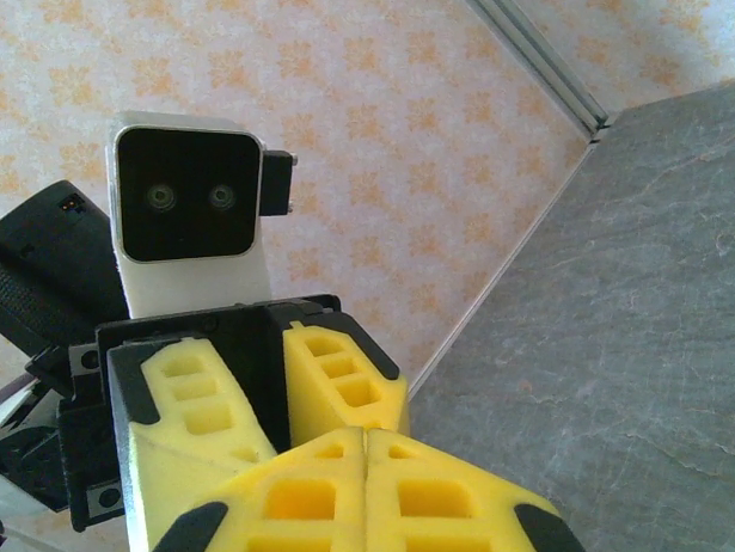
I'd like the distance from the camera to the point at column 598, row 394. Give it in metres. ~0.421 metres
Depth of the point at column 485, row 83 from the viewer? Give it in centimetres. ~71.9 centimetres
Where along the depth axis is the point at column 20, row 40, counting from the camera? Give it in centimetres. ~55.8 centimetres
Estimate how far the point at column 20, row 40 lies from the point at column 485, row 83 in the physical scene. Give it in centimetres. ~62.0 centimetres
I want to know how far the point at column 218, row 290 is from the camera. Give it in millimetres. ~164 millimetres
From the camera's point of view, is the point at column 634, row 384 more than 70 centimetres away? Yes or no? no
